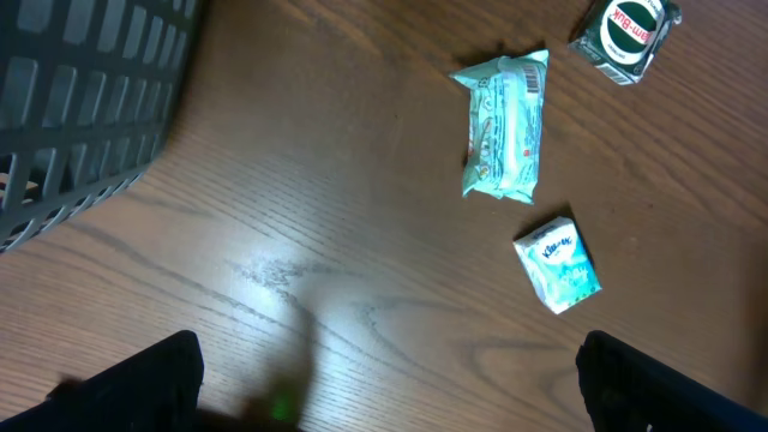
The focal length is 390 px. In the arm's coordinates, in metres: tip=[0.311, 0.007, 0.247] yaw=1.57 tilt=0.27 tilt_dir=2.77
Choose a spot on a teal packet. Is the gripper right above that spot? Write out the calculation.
Teal packet: pixel (505, 82)
Where the gripper would land: (357, 196)
Error right in the picture ≈ 0.114 m
Error up in the picture ≈ 0.094 m
Picture right, in the arm's axes = (cos(yaw), sin(yaw)) = (cos(1.57), sin(1.57)) = (0.001, 1.000)
Picture up, in the arm's axes = (-sin(yaw), cos(yaw)) = (-1.000, 0.001)
Move = error right × picture right + error up × picture up = 0.114 × (0.001, 1.000) + 0.094 × (-1.000, 0.001) = (-0.094, 0.114) m
New position = tip + move = (0.311, 0.007) + (-0.094, 0.114) = (0.217, 0.121) m
Length of the move = √((-0.094)² + 0.114²) = 0.148 m
Lined up (within 0.02 m)? 0.148 ≥ 0.02, so no
